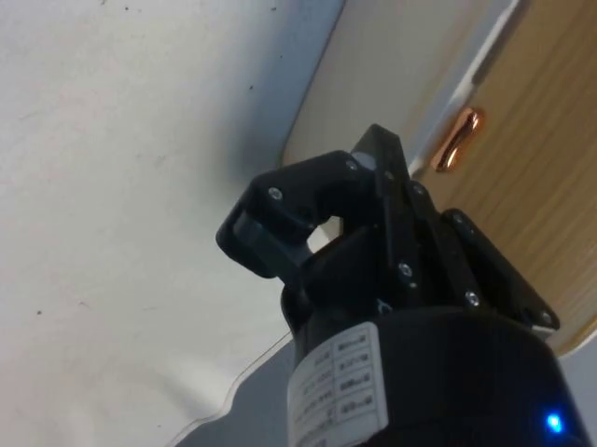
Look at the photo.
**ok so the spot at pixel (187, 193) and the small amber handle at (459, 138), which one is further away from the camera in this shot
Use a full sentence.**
Checking the spot at pixel (187, 193) against the small amber handle at (459, 138), the farther from the camera turns out to be the spot at pixel (187, 193).

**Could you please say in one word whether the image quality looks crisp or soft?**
Soft

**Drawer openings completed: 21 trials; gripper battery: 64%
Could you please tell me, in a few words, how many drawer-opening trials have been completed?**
21 trials completed

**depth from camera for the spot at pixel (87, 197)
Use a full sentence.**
The scene depth at the spot at pixel (87, 197) is 41.5 centimetres.

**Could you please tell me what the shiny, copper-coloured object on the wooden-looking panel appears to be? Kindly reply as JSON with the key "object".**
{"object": "handle"}

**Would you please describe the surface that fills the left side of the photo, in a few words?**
A white, speckled, scuffed surface

